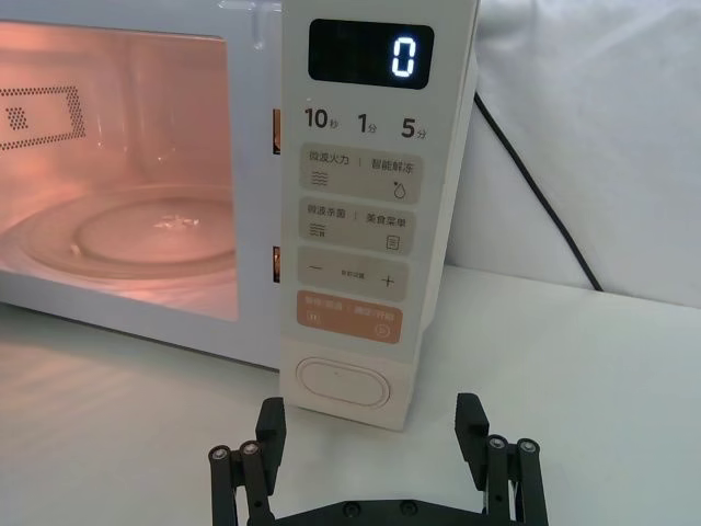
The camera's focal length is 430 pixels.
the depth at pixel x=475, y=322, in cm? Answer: About 40.4 centimeters.
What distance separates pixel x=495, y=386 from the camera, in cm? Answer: Roughly 32.4 centimeters.
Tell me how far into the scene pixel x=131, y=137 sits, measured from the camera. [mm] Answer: Around 527 millimeters.
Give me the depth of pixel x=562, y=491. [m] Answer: 0.245 meters from the camera.
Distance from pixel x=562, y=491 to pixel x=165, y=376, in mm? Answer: About 264 millimeters, straight-line.
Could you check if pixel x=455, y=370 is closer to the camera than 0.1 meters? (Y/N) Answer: N
